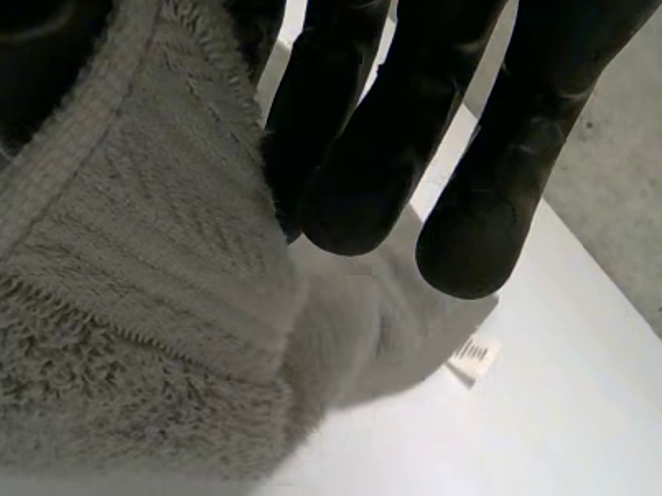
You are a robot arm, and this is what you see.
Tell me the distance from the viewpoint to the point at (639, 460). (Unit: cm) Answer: 44.0 cm.
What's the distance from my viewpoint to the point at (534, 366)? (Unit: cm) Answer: 42.1 cm.
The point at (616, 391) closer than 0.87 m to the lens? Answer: Yes.
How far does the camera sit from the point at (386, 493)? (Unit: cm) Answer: 25.5 cm.
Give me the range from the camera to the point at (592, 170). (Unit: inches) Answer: 27.0 in.
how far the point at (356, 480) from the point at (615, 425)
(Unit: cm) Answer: 27.0 cm.
